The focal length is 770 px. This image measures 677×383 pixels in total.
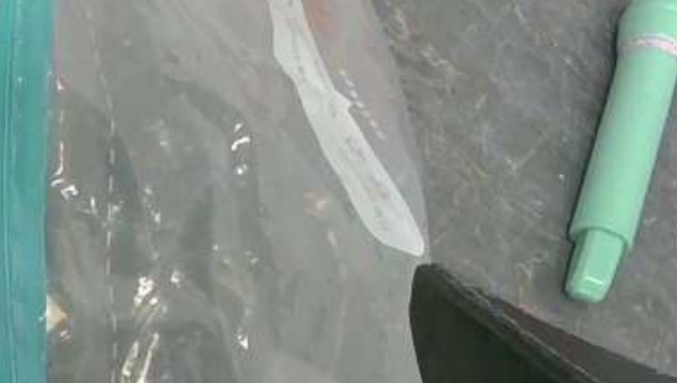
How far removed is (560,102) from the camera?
500mm

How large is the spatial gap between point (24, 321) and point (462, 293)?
0.249ft

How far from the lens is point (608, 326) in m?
0.461

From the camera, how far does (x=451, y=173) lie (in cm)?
44.0

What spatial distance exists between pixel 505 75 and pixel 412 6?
7.1 cm

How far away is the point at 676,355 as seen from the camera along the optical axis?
47.9 centimetres

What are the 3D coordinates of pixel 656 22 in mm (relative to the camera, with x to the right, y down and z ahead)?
(192, -105, 518)

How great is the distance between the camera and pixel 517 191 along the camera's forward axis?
1.507ft

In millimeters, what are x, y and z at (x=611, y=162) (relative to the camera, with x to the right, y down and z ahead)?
(151, -16, 471)

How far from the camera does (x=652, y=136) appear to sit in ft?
1.578

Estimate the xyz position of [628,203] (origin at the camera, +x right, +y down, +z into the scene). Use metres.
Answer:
(0.154, 0.007, 0.455)

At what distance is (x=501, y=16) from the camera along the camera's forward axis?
501mm

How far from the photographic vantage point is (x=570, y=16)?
0.532 m

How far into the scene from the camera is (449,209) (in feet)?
1.415
